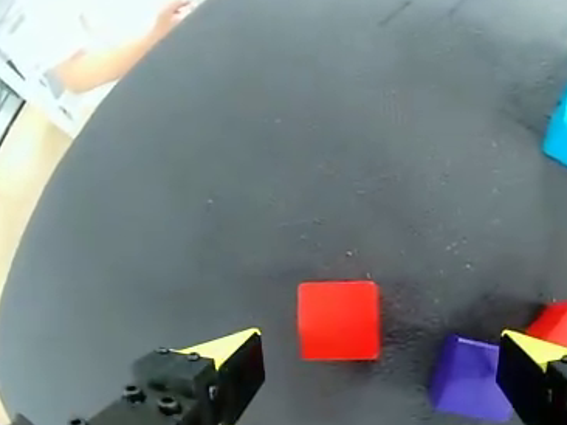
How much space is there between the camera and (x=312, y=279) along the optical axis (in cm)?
15.3

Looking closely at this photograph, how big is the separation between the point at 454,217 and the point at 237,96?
152 millimetres

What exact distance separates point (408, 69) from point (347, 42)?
0.048 metres

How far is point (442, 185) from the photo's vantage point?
0.148 m

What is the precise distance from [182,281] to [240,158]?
0.076 m

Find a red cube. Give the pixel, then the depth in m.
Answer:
[340, 318], 0.116 m

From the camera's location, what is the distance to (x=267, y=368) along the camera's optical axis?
146 millimetres

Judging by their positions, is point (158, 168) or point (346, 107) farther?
point (158, 168)

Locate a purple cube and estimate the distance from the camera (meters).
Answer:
[468, 377], 0.095 meters

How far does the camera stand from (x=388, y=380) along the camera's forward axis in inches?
5.03

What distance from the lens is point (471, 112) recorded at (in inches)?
6.14

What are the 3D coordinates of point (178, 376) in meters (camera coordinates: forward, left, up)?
(0.071, 0.028, -0.039)

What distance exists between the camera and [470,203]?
0.463 ft

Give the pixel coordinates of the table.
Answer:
(333, 70)

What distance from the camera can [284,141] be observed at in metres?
0.183

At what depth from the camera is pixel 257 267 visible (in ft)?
0.533

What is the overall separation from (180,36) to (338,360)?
28.1 cm

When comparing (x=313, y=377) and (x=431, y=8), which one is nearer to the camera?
(x=313, y=377)

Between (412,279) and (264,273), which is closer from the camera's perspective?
(412,279)

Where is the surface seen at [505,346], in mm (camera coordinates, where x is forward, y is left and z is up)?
(85, -72, -47)
